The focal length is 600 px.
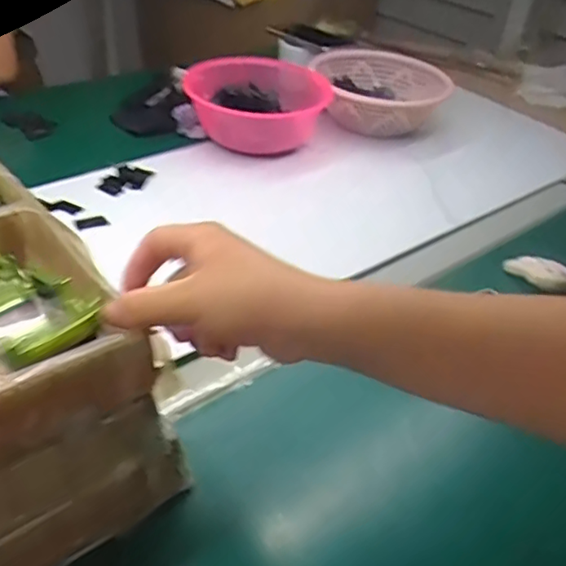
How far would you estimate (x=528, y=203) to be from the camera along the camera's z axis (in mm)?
988

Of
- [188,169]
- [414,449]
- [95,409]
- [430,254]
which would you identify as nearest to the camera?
[95,409]

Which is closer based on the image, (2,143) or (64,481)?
(64,481)

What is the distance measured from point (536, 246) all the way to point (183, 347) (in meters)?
0.88

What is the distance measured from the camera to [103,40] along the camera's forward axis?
1880 mm

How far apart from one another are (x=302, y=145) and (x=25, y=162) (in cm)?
40.1

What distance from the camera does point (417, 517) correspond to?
0.43m

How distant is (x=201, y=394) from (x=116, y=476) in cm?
12.8

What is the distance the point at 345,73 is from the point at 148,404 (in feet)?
2.40

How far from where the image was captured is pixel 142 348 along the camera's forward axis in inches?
12.85

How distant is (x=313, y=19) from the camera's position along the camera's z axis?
54.06 inches

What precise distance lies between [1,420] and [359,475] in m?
0.27

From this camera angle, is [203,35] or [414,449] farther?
[203,35]

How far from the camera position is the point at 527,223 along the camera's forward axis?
3.380 ft

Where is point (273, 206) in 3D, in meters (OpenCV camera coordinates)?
(-0.014, -0.113, 0.893)

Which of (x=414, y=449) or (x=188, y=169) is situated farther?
(x=188, y=169)

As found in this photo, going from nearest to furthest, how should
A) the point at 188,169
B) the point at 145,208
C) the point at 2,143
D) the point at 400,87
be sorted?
the point at 145,208, the point at 188,169, the point at 2,143, the point at 400,87

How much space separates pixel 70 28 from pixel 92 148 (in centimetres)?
116.8

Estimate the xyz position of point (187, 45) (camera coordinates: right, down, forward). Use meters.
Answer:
(-0.235, -0.583, 1.482)

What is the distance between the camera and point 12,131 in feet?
2.82

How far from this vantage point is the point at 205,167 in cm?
77.9

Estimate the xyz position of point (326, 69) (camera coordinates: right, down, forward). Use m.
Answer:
(0.067, -0.328, 0.928)

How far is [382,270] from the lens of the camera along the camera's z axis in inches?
54.99
